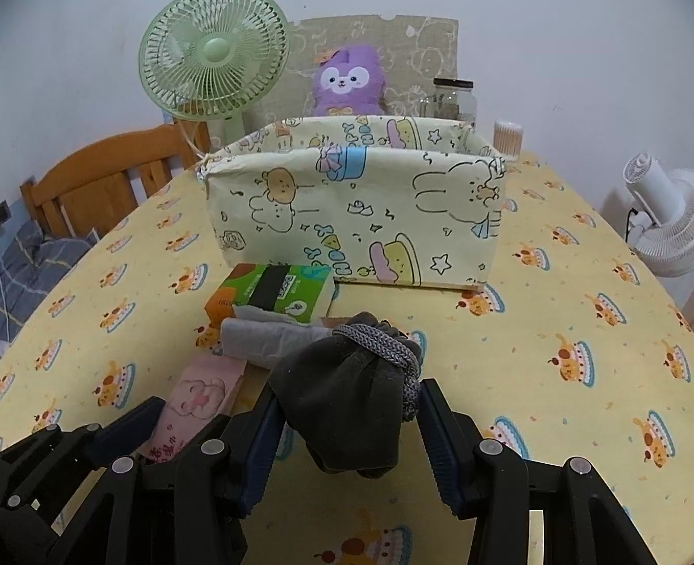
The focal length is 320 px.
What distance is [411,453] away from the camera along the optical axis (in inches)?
5.05

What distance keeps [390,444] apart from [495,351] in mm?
111

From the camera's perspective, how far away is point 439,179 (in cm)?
16.5

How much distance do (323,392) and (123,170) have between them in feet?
3.046

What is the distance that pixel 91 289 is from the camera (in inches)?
10.08

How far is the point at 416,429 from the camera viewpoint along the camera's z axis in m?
0.138

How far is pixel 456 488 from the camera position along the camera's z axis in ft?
0.207

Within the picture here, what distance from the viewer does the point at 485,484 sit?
6.2 centimetres

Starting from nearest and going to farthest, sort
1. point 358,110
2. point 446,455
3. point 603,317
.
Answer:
point 446,455, point 603,317, point 358,110

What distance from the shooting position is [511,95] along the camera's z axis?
1.688 ft

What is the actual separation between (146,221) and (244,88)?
0.761ft

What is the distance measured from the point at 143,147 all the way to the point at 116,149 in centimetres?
10.9

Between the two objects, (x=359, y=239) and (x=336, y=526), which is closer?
(x=336, y=526)

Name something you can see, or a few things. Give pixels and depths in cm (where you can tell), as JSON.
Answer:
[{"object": "white fan", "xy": [671, 217]}, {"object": "cotton-swab tub", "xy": [507, 135], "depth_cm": 47.1}, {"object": "dark grey drawstring pouch", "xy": [349, 401], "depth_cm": 9.7}, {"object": "glass jar", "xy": [451, 96]}]

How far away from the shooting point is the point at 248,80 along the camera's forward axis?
0.364m

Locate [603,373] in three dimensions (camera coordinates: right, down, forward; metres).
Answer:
(0.165, 0.054, 0.145)

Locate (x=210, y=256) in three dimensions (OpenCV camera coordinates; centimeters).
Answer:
(-12.9, -2.6, 27.8)

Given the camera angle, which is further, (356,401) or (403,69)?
(403,69)
